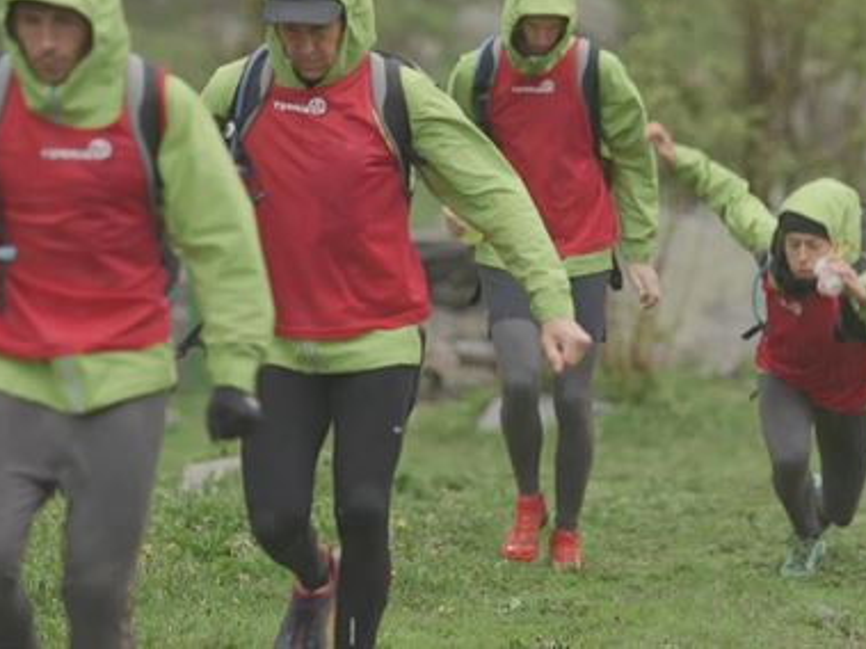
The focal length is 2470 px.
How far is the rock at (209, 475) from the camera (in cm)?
1357.0
